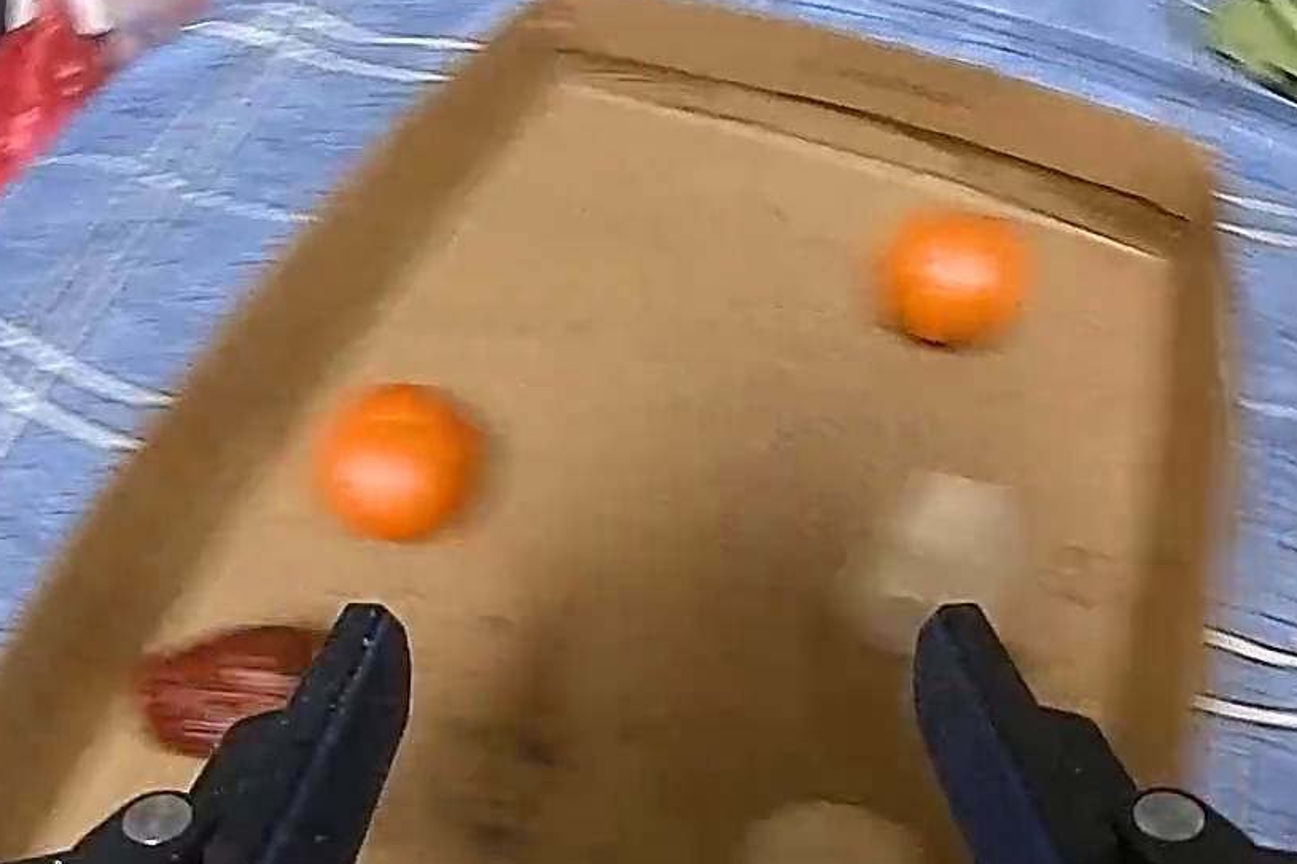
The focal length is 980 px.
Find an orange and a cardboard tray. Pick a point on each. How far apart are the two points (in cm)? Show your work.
Orange: pixel (398, 451), depth ≈ 19.1 cm
Cardboard tray: pixel (629, 229), depth ≈ 26.3 cm
Gap in the image plane ≈ 6.9 cm
Depth gap = 26.3 - 19.1 = 7.2 cm
Total distance = √(gap in the image plane² + depth gap²) = √(6.9² + 7.2²) = 10.0 cm
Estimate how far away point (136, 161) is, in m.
0.279
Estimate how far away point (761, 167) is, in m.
0.277
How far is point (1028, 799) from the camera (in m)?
0.074
